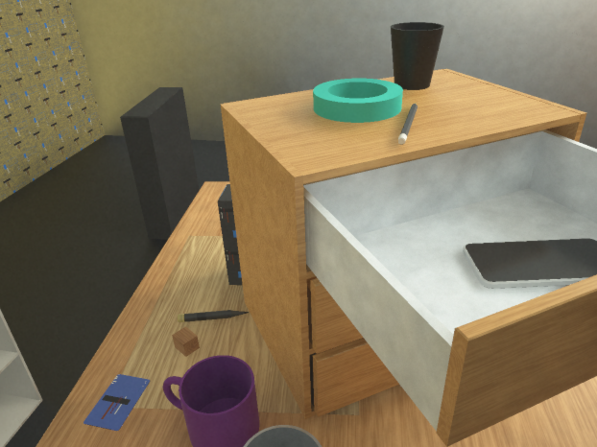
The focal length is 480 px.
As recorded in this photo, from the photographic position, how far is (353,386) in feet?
2.040

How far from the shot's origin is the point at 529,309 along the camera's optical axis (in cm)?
30.0

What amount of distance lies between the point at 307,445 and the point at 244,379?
14.9 cm

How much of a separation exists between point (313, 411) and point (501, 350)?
0.388m

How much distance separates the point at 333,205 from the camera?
531 millimetres

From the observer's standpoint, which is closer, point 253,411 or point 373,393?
point 253,411

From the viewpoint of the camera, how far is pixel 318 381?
588mm

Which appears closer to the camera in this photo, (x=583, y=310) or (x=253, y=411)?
(x=583, y=310)

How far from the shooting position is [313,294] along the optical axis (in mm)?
523

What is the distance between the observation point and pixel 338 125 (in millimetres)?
570

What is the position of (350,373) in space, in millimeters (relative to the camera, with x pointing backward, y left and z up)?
(-607, -66, -191)

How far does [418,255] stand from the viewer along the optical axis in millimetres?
527

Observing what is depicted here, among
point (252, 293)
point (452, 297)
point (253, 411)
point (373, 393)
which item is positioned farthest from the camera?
point (252, 293)

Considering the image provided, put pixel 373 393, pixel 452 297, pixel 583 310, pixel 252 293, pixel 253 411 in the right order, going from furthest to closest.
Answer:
pixel 252 293
pixel 373 393
pixel 253 411
pixel 452 297
pixel 583 310

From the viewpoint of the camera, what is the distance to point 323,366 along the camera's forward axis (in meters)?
0.579

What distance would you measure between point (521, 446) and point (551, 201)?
30.9cm

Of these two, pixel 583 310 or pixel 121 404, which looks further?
pixel 121 404

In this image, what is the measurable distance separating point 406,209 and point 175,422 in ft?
1.352

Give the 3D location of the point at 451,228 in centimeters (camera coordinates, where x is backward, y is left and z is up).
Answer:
(-57.1, -18.3, -0.6)

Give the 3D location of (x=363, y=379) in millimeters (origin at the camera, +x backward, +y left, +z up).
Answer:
(-623, -85, -203)

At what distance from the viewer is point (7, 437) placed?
1684 mm

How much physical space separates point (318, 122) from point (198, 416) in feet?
1.227

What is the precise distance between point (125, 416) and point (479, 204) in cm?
54.9
